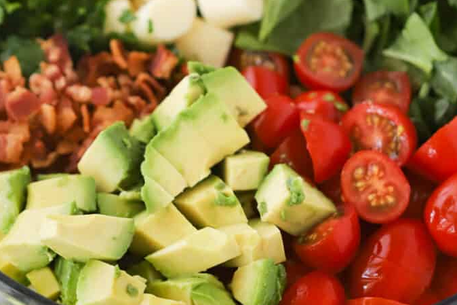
Need to know how long the diced avocado at (x=87, y=236) is before moving on. (Unit: centimetres) Roughly is fine. Answer in JSON. Answer: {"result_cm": 3}
What distance separates the diced avocado at (x=87, y=236) from the camera? (Unit: centimetres) Roughly is fine. Answer in JSON. Answer: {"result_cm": 40}
Checking: how far is the red cherry tomato at (x=394, y=263) from my camera right now? (Unit: centimetres) Roughly is fine. Answer in JSON. Answer: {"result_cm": 41}
What's the spatial distance between the diced avocado at (x=87, y=236) and the red cherry tomato at (x=394, y=263)? (Unit: centimetres) Roughly is fine. Answer in JSON. Answer: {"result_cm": 10}
